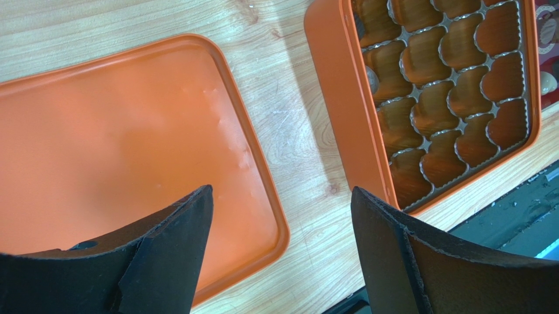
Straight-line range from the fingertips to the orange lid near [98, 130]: 13.2 centimeters.
